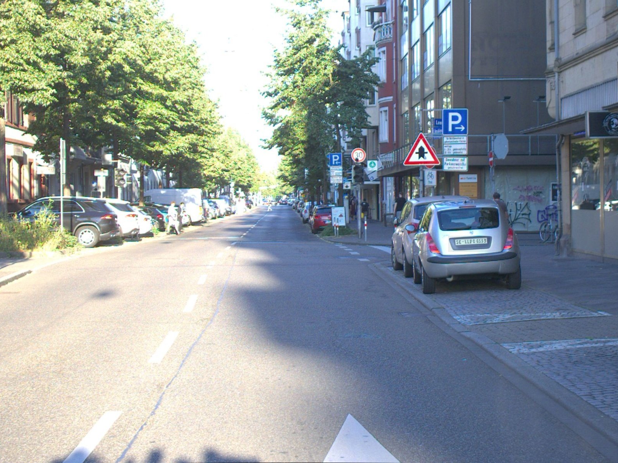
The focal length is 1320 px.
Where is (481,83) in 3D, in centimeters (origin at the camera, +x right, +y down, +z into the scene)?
(674, -576, 5177)

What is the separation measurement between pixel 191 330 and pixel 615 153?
46.9 ft

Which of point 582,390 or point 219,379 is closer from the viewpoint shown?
point 582,390

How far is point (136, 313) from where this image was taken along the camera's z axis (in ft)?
60.6

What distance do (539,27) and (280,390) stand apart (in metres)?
42.8

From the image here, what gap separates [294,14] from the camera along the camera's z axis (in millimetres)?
63158

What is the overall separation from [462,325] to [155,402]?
7.84m

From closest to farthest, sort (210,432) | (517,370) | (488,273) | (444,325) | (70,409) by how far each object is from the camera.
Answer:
(210,432)
(70,409)
(517,370)
(444,325)
(488,273)

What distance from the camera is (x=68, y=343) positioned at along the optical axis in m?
14.6

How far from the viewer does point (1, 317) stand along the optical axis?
18.0 meters

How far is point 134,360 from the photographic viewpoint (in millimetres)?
12937

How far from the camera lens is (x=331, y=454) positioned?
818 cm

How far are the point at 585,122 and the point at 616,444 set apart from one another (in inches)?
706

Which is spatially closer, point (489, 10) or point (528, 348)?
point (528, 348)

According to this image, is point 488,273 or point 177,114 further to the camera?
point 177,114

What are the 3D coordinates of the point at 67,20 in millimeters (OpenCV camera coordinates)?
(-7514, -6522, 40991)

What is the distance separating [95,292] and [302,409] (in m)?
13.2

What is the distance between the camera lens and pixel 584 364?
1269 cm

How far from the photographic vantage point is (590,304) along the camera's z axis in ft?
62.9

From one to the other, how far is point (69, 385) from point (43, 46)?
28990 mm

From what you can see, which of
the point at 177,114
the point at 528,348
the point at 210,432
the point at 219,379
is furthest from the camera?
the point at 177,114

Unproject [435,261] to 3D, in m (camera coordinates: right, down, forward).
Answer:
(2.11, 0.49, 22.05)

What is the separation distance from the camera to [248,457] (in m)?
8.16
